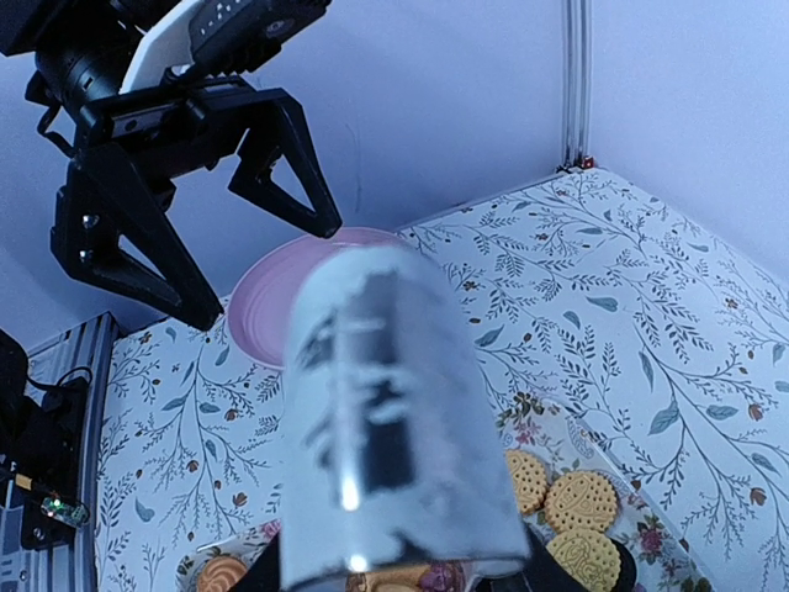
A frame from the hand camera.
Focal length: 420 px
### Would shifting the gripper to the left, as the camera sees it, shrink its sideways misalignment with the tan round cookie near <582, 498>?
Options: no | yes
no

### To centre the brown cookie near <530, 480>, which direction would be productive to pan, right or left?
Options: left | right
right

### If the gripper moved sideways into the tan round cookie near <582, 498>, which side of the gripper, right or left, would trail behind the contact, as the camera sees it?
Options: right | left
left

